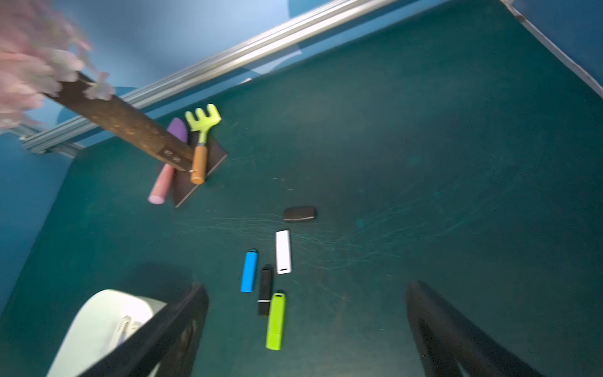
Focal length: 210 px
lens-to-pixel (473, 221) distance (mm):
269
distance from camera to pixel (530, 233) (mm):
246
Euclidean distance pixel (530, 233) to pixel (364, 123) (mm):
259
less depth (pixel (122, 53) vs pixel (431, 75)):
pixel (431, 75)
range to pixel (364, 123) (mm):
387
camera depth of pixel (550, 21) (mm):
351
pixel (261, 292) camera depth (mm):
307
